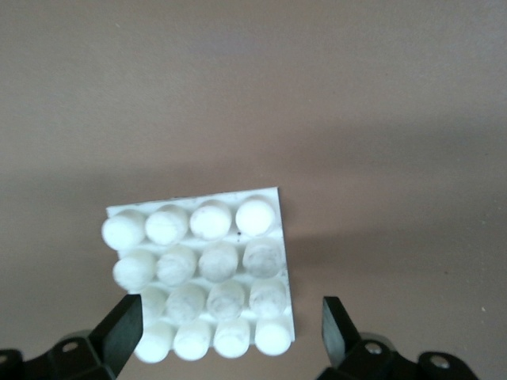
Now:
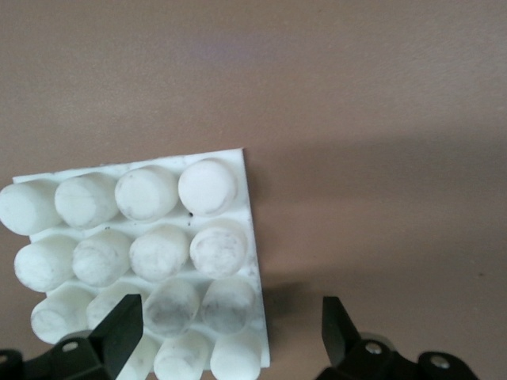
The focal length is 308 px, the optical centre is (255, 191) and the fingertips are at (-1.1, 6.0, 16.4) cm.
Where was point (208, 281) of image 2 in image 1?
[255, 282]
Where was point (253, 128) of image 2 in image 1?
[285, 173]
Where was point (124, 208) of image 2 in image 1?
[198, 233]
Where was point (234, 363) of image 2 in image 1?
[272, 339]
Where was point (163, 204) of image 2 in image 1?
[225, 230]
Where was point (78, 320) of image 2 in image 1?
[159, 310]
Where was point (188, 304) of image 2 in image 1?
[240, 297]
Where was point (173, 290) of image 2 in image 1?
[230, 288]
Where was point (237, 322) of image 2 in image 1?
[275, 310]
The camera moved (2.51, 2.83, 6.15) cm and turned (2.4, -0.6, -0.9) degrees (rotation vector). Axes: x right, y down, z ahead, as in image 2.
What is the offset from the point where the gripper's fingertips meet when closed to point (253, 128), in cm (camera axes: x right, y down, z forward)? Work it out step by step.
Match in image 1: (285, 173)
Lens distortion: small
With the camera's turn undone = (285, 173) rotated by (-2.4, 0.6, 0.9) degrees = (288, 186)
Parallax in y = 186 - 128 = 58 px
Pixels from centre = 186 - 191 = -5 px
Depth = (focal length · move down - pixels from centre · move ahead) / parallax = (308 · 2.83 - (-5) · 6.15) / 58 = (871.64 - (-30.75)) / 58 = 902.39 / 58 = 15.6 cm
Right of the camera = (x - centre x) · depth / focal length = (253 - 255) · 15.6 / 308 = -0.1 cm
Down from the camera = (y - centre y) · depth / focal length = (128 - 191) · 15.6 / 308 = -3.2 cm
Offset = (right, down, depth) - fingertips = (-0.1, -3.2, 15.6) - (-1.1, 6.0, 16.4) = (1.0, -9.2, -0.8) cm
Between the fingers? no
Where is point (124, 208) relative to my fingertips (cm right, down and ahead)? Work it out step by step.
Match in image 1: (198, 233)
Lens distortion: small
With the camera's turn undone = (198, 233) rotated by (-2.4, 0.6, 0.9) degrees = (200, 245)
Parallax in x = 200 - 124 = 76 px
Pixels from centre = 200 - 255 = -55 px
Depth = (focal length · move right - pixels from centre · move ahead) / parallax = (308 · 2.51 - (-55) · 6.15) / 76 = (773.08 - (-338.25)) / 76 = 1111.33 / 76 = 14.6 cm
Right of the camera = (x - centre x) · depth / focal length = (124 - 255) · 14.6 / 308 = -6.2 cm
Down from the camera = (y - centre y) · depth / focal length = (208 - 191) · 14.6 / 308 = 0.8 cm
Offset = (right, down, depth) - fingertips = (-6.2, 0.8, 14.6) - (-1.1, 6.0, 16.4) = (-5.1, -5.2, -1.8) cm
Between the fingers? no
